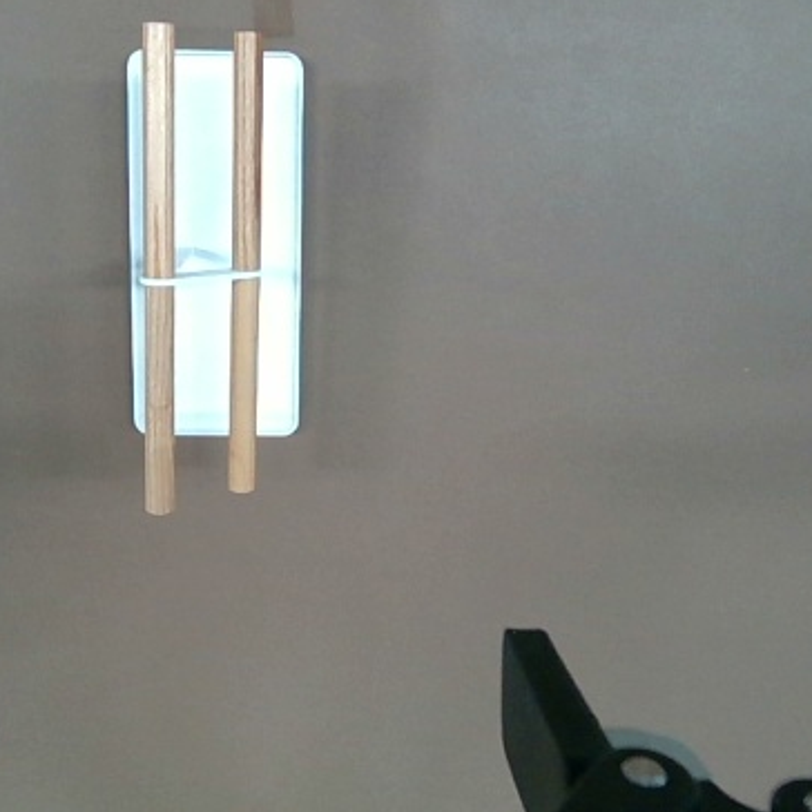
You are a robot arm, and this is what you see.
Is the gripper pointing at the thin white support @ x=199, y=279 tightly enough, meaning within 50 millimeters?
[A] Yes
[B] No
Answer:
B
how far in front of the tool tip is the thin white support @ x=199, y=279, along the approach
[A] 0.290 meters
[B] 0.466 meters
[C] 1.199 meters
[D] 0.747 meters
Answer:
A
